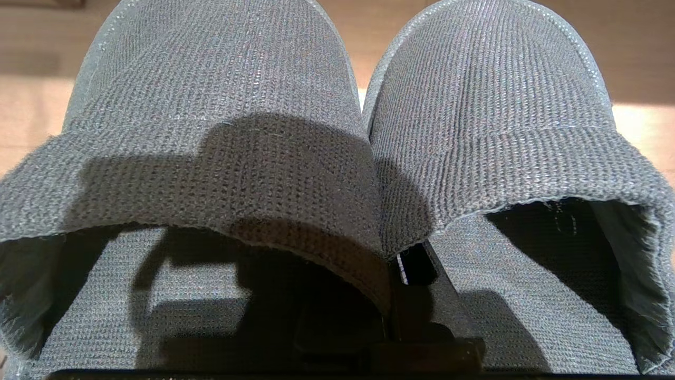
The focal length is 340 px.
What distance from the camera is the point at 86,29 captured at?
1.886 feet

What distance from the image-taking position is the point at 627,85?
59.8 cm

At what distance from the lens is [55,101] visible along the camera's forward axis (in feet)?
1.866

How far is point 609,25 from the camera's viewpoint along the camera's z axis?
0.596 m

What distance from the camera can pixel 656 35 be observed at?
60.1 cm

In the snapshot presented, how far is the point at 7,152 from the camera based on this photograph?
56.2 centimetres

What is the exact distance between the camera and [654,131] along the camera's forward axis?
0.595 m

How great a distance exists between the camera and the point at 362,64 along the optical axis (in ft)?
1.753
